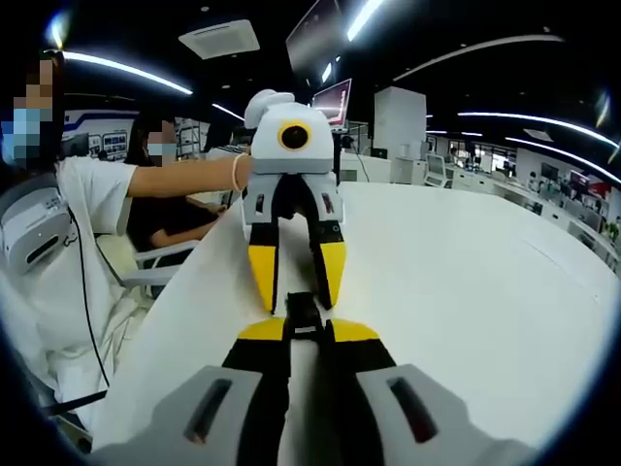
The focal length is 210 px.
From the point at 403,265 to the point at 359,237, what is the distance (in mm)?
79

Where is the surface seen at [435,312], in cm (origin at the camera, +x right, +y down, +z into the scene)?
(10.4, 6.7, 13.6)

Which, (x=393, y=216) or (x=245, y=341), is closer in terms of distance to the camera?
(x=245, y=341)

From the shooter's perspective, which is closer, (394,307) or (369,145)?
(394,307)

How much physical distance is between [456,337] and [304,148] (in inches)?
8.04

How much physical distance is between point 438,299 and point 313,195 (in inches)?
5.89

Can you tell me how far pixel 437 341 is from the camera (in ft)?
0.36

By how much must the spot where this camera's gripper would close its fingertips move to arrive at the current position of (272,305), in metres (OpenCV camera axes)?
(-0.038, -0.003, 0.010)

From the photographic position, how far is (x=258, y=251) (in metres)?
0.15

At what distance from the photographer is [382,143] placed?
4523 millimetres

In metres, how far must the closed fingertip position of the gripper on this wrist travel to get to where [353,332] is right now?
0.04

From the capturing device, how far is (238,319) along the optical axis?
128 mm

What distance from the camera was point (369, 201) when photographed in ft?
1.50

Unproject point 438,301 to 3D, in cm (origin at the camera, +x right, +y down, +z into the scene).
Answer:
(11.4, 6.2, 14.7)

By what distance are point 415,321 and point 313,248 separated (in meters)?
0.10

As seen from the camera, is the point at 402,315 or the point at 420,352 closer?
the point at 420,352

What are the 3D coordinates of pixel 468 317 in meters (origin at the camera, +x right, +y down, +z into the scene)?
(0.135, 0.074, 0.123)

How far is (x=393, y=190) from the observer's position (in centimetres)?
59.3

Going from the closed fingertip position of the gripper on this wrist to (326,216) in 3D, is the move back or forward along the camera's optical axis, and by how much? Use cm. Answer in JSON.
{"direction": "forward", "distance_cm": 4.3}

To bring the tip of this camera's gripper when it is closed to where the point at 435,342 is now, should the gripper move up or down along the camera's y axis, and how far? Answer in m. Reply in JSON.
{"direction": "down", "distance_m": 0.023}

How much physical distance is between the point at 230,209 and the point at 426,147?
4.26m

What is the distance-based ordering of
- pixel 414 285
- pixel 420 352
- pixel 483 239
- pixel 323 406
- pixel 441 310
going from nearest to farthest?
pixel 323 406 → pixel 420 352 → pixel 441 310 → pixel 414 285 → pixel 483 239

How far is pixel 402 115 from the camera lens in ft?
13.05

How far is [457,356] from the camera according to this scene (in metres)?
0.09

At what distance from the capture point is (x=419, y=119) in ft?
13.03

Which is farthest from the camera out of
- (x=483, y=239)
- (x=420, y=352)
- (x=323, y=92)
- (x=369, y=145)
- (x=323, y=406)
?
(x=369, y=145)

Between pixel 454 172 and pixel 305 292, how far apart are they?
3.22m
